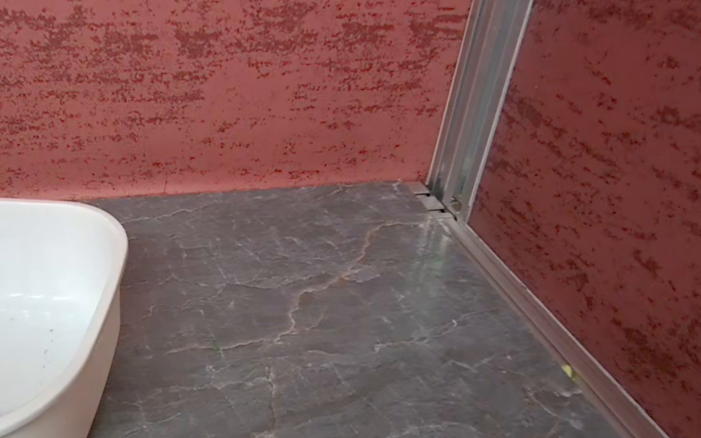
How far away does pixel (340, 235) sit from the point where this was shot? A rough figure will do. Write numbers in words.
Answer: forty-one centimetres
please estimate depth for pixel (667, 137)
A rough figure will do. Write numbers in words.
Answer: thirty-six centimetres
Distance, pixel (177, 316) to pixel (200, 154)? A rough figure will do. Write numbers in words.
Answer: twenty centimetres
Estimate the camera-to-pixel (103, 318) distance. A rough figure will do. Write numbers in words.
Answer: twenty centimetres
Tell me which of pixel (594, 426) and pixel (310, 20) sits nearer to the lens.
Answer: pixel (594, 426)
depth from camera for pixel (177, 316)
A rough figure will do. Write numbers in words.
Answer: thirty centimetres
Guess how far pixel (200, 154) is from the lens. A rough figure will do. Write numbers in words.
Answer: forty-six centimetres
